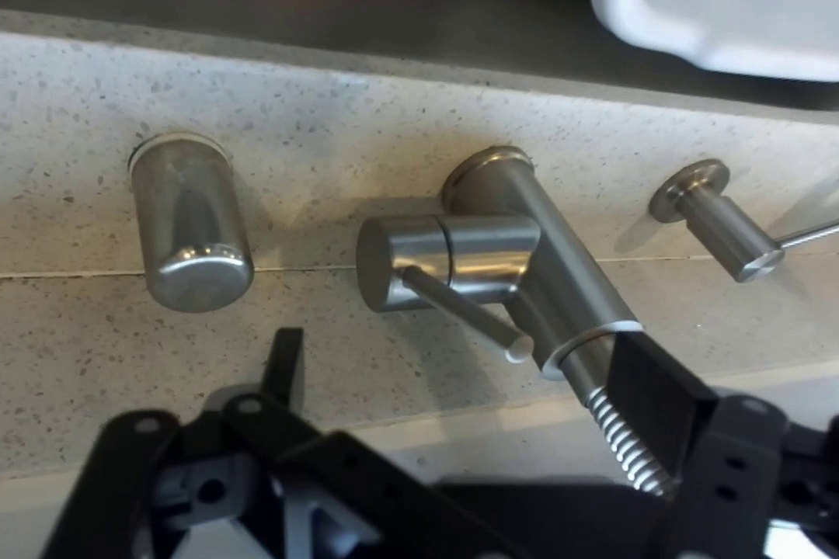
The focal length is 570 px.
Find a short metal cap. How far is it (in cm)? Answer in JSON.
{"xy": [190, 233], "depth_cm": 22.0}
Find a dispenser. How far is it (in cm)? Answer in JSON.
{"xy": [723, 222], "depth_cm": 35.6}
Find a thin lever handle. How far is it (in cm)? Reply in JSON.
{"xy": [466, 309], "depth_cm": 20.7}
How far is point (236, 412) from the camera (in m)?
0.112
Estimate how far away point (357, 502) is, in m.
0.082
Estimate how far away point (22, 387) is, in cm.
24.9
